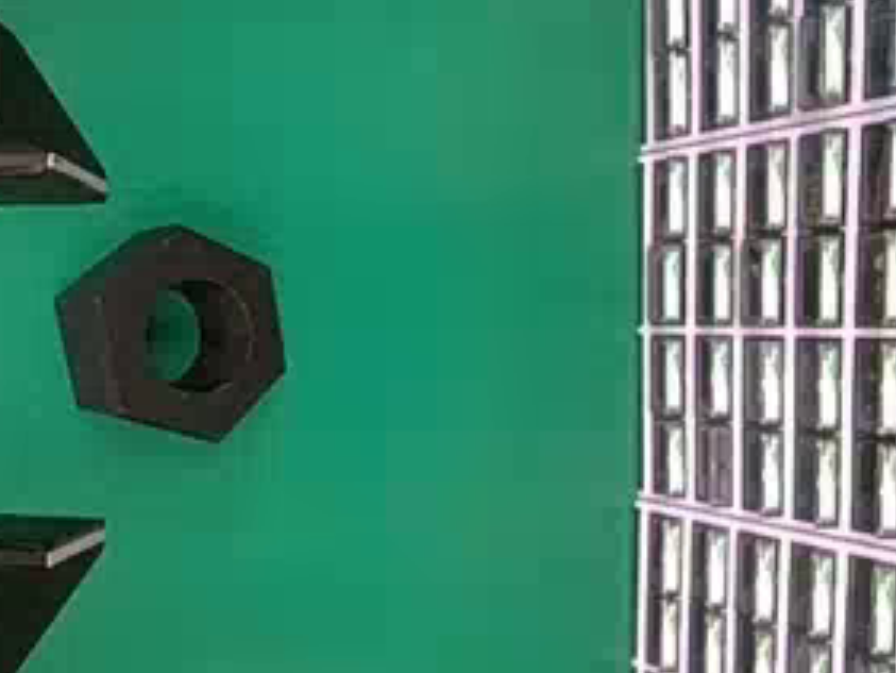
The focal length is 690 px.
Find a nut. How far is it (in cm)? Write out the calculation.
Position in the image: (106, 342)
Edges: (62, 333), (282, 333)
Size in pixels = 282 - 62 = 220 px
Real size ~ 9.4 cm
Depth = focal length * real size / size in pixels = 690 * 9.4 / 220 = 29.5 cm
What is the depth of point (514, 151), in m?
0.53
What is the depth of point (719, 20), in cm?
58.5
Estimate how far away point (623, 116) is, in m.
0.63
